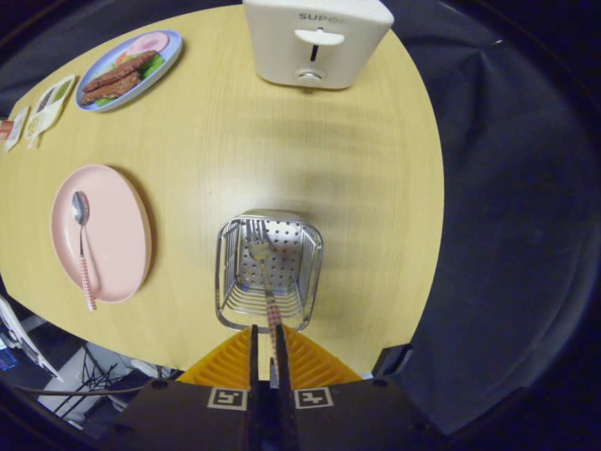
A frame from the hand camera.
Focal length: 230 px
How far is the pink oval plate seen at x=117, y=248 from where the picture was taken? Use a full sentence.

The camera is separated from the pink oval plate seen at x=117, y=248 by 26.0 cm.

